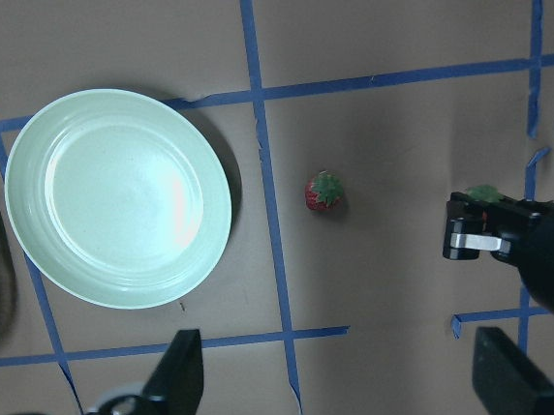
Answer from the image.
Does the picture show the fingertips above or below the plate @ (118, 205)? below
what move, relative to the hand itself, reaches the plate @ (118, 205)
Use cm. left by 18.6; up by 0.8; forward by 25.7
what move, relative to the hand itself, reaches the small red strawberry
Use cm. left by 0.1; up by 2.4; forward by 23.4
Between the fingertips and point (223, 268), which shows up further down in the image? the fingertips
